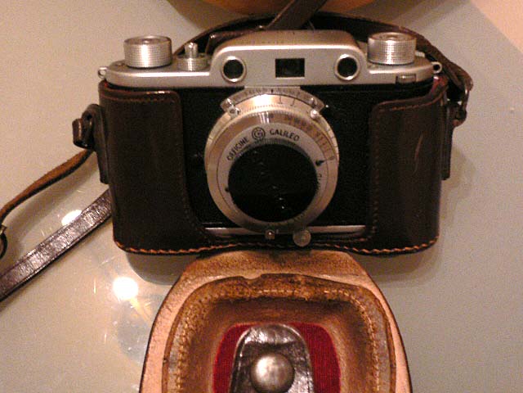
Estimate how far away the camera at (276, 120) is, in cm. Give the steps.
Edge pixels: (83, 120), (464, 120)
Actual size ≈ 15.1 cm
Apparent size = 464 - 83 = 381 px
Focal length ≈ 770 px
Distance from the camera = focal length × actual size / apparent size = 770 × 15.1 / 381 = 30.5 cm
